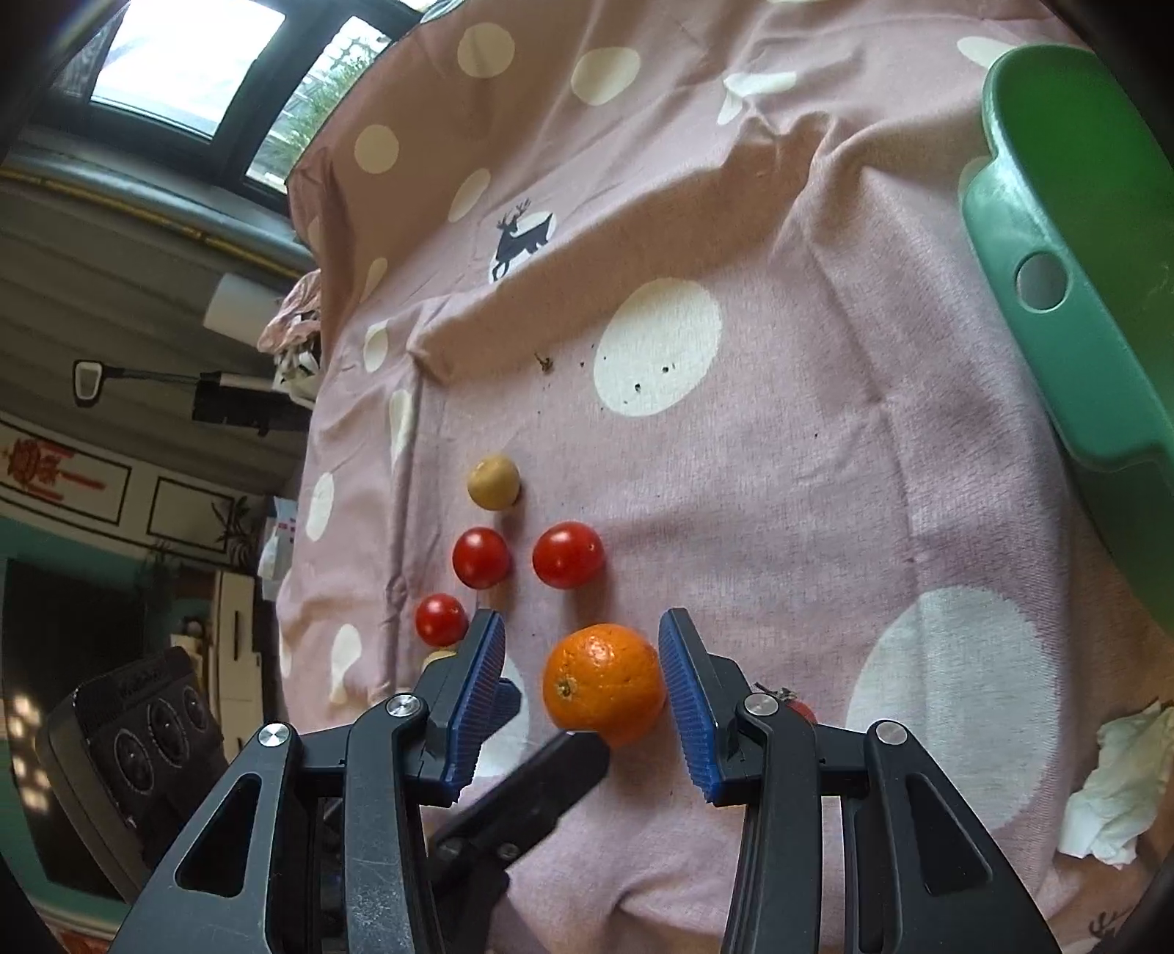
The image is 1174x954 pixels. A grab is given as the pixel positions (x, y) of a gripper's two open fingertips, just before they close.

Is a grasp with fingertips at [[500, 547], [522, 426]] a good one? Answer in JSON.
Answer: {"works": false, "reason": "blocked"}

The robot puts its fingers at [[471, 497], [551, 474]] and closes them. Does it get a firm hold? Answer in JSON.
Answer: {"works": true}

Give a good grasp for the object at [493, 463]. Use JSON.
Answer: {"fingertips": [[495, 445], [531, 533]]}

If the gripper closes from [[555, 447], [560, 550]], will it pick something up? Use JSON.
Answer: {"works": false, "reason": "finger_hits_object"}

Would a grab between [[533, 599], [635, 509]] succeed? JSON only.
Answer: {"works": true}

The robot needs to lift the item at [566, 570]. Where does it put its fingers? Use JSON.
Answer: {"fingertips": [[568, 617], [595, 500]]}

